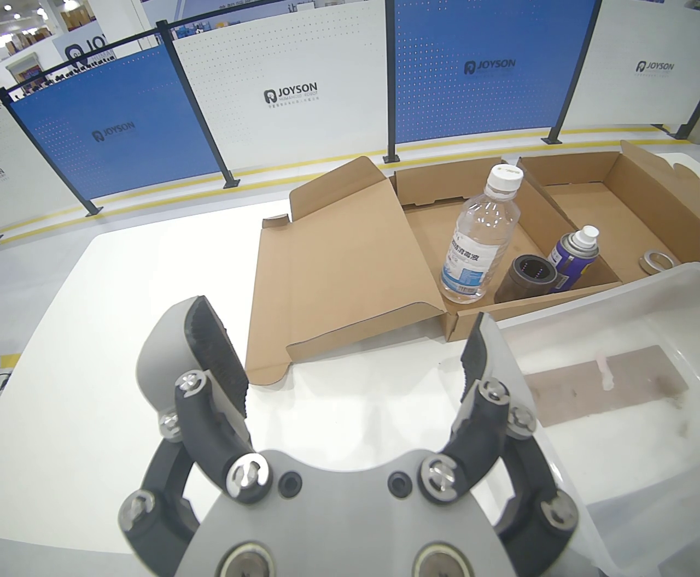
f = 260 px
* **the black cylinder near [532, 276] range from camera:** 0.327 m.
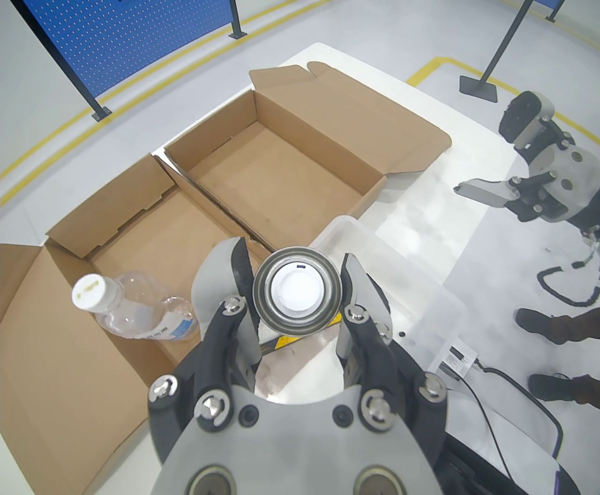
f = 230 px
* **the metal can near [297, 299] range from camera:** 0.112 m.
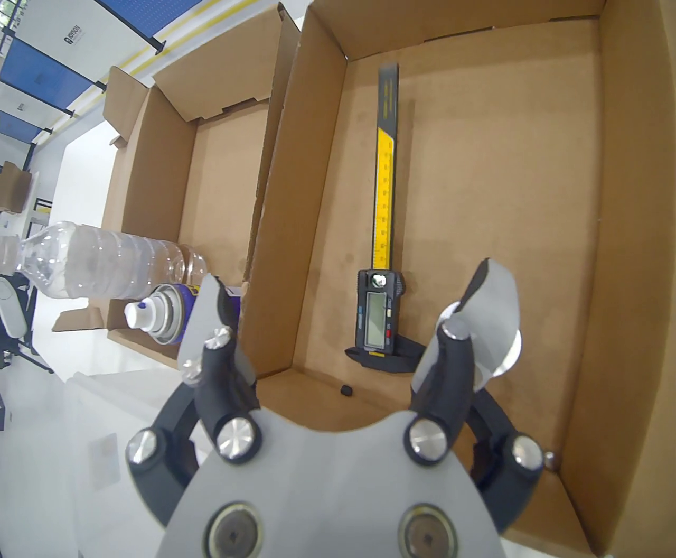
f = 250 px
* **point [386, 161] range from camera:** 0.188 m.
